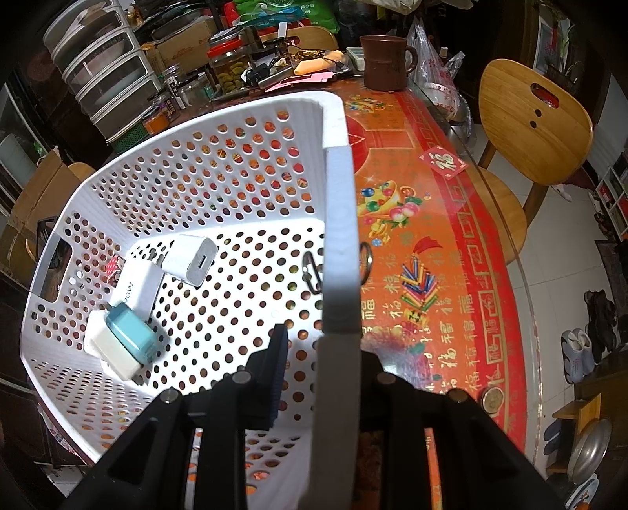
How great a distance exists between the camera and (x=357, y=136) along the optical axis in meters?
0.292

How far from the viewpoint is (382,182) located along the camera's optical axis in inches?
9.58

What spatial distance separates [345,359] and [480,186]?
282mm

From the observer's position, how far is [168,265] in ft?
0.664

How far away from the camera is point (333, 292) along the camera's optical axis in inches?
2.47

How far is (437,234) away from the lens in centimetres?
20.4

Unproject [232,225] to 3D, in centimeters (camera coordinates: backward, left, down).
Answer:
(-23.6, 7.9, -4.5)

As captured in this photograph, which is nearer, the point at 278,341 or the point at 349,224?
the point at 349,224

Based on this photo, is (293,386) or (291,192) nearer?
(293,386)

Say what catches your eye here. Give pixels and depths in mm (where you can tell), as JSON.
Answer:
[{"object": "white block", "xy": [105, 353]}, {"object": "clip", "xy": [311, 270], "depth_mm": 199}, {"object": "wooden chair", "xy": [533, 117]}, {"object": "teal charger", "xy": [131, 334], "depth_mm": 160}, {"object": "brown mug", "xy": [382, 59]}, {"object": "red patterned table", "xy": [424, 235], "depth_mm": 206}]

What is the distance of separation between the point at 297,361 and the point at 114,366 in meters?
0.168

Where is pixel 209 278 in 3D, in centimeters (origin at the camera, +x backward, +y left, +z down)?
(-21.9, 9.7, 0.9)

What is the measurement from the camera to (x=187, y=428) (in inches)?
2.42

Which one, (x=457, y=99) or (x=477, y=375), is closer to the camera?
(x=477, y=375)

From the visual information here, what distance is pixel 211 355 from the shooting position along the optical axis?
180 mm

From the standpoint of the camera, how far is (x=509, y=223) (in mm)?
575

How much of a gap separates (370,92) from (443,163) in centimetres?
24.2

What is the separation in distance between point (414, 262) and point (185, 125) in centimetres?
22.2
